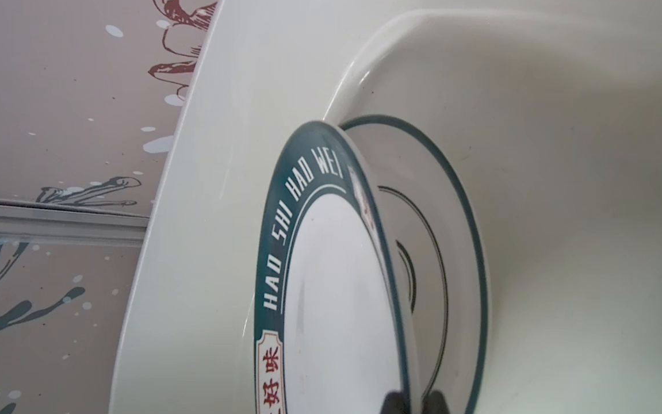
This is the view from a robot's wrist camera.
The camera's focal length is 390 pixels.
Tell me: the spot at pixel (313, 413) or the spot at pixel (168, 141), which is nearer the camera? -> spot at pixel (313, 413)
Distance from the spot at pixel (245, 277) to the spot at pixel (324, 33)? Give it in centimetres. -> 17.5
Judging by depth only, is the spot at pixel (324, 33) nearer to the viewer than the spot at pixel (245, 277)? Return a boolean. -> true
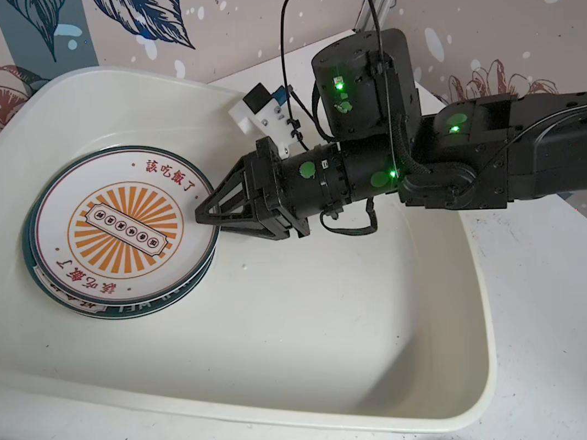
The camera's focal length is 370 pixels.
Tell me: the spot at pixel (0, 18) or the spot at pixel (410, 256), which is nearer the camera? -> spot at pixel (0, 18)
Distance from the spot at pixel (85, 223) to the spot at pixel (449, 116)? Give it in centimetres. -> 35.6
Judging by depth only, is the spot at pixel (183, 58) nearer to the viewer than the spot at pixel (85, 223)? Return a boolean. -> false
